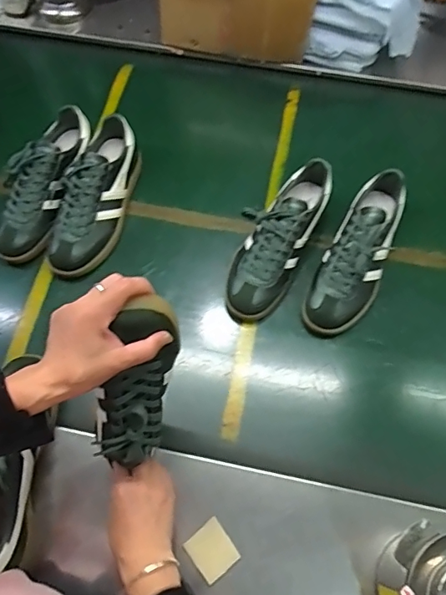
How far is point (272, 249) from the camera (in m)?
0.710
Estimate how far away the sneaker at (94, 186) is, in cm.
76.9
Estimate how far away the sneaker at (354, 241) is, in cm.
73.9
